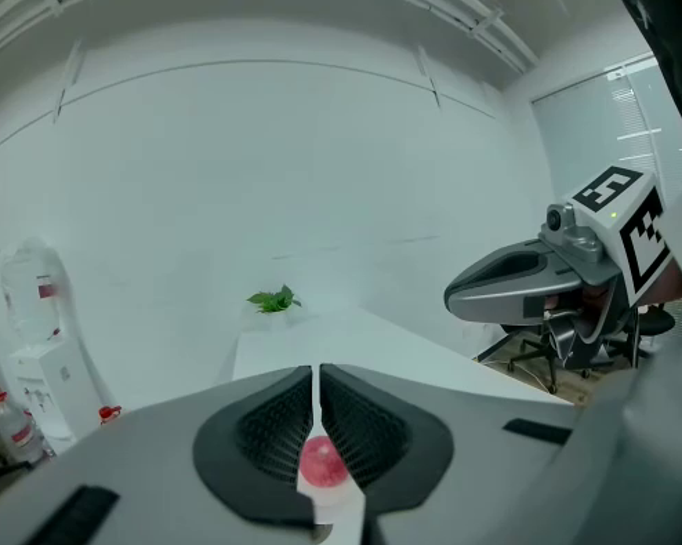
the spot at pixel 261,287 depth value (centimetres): 88
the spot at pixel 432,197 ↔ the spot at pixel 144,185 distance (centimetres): 153
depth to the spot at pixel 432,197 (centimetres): 121
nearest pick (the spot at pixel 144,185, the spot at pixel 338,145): spot at pixel 144,185
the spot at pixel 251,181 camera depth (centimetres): 82
